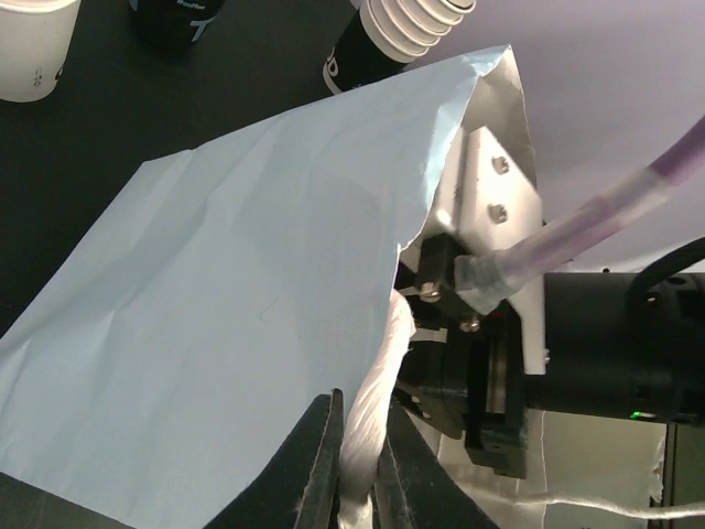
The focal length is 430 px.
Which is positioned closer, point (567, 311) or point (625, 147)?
point (567, 311)

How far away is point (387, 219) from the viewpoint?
0.12m

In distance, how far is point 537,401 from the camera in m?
0.16

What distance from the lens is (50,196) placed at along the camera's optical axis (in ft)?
1.04

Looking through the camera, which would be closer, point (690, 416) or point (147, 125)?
point (690, 416)

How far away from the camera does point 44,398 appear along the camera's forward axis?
24.4 cm

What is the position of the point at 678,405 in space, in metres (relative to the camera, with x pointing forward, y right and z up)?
(0.142, 0.108, -0.046)

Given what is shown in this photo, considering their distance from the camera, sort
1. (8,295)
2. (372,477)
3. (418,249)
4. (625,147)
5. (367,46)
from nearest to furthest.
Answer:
(372,477), (418,249), (8,295), (367,46), (625,147)

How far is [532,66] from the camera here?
58.5 centimetres

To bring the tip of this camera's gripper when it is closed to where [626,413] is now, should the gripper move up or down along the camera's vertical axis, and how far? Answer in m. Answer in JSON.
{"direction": "down", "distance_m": 0.019}

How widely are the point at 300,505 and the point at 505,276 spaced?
76 mm

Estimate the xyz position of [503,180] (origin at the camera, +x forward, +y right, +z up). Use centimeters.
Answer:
(13.3, 4.6, 2.7)

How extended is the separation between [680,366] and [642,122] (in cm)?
55.7

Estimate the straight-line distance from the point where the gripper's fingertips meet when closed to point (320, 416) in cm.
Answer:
2.0

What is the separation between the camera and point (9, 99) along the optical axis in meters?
0.32

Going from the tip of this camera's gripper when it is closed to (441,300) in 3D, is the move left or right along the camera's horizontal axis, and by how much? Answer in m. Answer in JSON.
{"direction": "right", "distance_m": 0.023}

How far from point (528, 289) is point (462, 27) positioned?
58.8cm

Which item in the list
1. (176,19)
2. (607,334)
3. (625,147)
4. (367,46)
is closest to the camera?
(607,334)

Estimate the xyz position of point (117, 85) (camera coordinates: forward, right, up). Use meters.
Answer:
(0.370, -0.205, 0.157)

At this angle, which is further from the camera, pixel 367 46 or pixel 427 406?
pixel 367 46

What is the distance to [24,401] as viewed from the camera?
0.25 metres

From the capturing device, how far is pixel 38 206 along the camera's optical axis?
0.31m

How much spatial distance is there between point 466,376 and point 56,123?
35.9 cm

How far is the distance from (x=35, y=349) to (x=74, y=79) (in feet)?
0.74

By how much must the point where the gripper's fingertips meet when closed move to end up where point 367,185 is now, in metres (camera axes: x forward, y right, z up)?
(0.040, 0.003, 0.059)

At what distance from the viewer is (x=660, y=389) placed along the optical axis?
0.469ft
